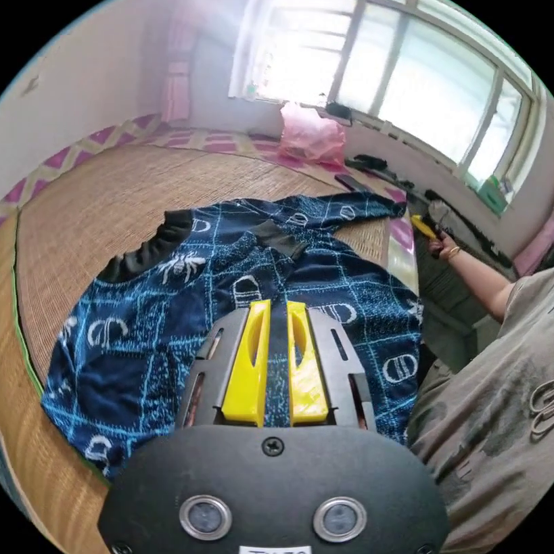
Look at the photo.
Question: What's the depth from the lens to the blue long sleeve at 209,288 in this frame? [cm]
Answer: 34.1

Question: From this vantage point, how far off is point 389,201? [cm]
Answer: 73.8

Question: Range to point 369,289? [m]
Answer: 0.390

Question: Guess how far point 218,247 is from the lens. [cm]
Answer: 41.9

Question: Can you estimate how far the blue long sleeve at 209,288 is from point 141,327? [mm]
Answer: 142

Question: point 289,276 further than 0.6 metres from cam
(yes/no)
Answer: No.

